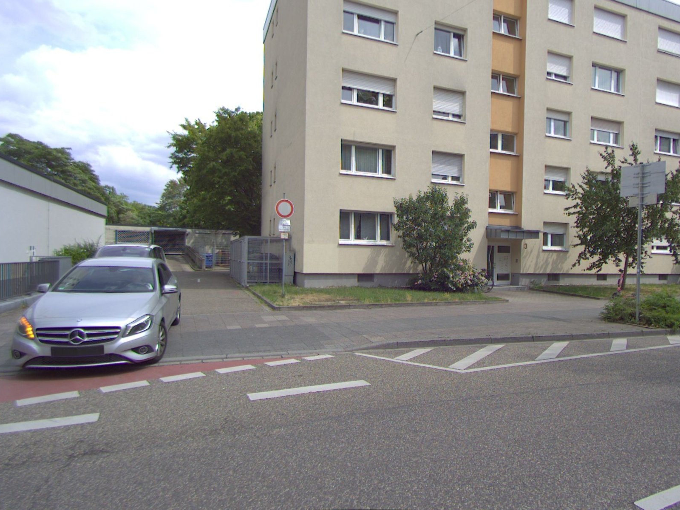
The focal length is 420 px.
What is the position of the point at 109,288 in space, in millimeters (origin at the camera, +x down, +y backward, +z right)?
(475, -6432, -3389)

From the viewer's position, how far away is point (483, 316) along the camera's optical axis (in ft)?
32.6

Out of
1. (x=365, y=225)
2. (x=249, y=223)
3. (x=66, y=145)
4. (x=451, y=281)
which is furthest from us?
(x=66, y=145)

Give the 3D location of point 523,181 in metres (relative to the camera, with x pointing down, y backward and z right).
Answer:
(-3.49, -20.01, 9.03)

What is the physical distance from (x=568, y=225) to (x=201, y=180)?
2429cm

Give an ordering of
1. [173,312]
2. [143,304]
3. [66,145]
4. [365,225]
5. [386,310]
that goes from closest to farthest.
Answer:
[143,304]
[173,312]
[386,310]
[365,225]
[66,145]

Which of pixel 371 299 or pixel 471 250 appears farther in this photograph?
pixel 471 250

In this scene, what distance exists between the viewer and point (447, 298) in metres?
13.3

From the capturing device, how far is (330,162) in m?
17.0

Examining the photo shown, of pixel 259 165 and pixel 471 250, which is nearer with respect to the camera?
pixel 471 250

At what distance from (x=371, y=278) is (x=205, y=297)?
7.06 meters

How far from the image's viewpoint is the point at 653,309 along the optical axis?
9.78 m

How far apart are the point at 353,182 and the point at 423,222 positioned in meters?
3.42

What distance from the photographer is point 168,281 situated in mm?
7361

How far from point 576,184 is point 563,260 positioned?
389 centimetres

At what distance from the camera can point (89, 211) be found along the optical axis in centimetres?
2648

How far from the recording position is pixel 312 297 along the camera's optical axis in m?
12.3

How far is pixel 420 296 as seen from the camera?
13112 millimetres

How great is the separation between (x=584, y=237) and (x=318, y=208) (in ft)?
39.8

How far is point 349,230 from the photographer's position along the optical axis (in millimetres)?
17478

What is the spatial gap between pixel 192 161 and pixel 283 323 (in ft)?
66.8

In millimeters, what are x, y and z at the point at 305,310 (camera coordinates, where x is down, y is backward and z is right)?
(1353, -10594, -861)
